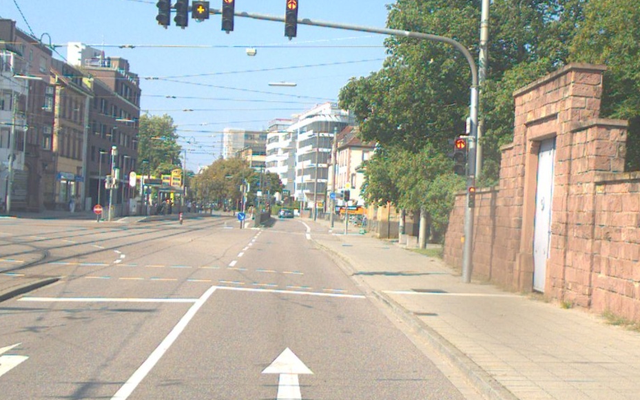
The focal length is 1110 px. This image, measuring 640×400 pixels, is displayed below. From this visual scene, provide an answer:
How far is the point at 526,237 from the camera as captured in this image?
72.5 feet

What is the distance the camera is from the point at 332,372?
10493mm

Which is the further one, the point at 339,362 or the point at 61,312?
the point at 61,312

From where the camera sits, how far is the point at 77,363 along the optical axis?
10933 mm

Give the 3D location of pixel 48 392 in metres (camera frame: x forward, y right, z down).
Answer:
(9.25, -2.23, 1.51)

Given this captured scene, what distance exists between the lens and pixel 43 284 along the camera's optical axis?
20.2 meters

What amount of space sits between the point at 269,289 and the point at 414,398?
1169 centimetres

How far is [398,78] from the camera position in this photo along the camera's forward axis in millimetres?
36761

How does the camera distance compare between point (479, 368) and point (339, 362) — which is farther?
point (339, 362)

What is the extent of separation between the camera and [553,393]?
29.0 feet

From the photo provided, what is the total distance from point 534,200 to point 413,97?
582 inches

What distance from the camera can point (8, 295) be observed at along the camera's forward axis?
17.7 m

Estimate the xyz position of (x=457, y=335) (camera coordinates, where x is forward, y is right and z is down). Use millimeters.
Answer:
(12855, 1600, 1500)

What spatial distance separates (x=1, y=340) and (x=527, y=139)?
12.8m

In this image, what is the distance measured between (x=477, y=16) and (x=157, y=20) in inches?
581

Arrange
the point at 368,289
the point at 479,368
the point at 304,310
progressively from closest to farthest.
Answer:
the point at 479,368
the point at 304,310
the point at 368,289

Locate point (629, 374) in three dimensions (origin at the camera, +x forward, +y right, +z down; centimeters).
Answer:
(982, 276, 149)

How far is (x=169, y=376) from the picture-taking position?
401 inches

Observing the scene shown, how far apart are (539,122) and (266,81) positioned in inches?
1886

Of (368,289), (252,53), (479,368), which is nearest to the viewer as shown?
(479,368)

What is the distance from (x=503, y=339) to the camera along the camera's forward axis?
493 inches

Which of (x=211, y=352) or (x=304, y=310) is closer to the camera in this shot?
(x=211, y=352)

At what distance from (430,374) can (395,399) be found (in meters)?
1.39
